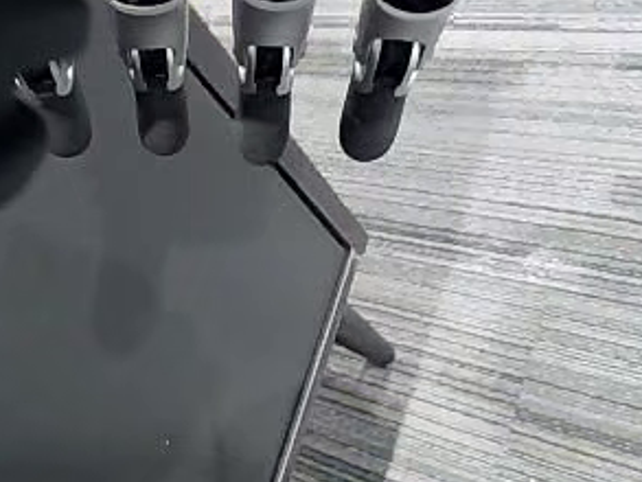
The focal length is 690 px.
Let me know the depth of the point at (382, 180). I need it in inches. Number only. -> 28.8
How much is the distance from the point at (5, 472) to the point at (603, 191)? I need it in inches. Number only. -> 22.3
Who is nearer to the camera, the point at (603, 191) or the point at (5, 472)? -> point at (5, 472)
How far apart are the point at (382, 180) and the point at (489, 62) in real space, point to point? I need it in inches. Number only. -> 6.0
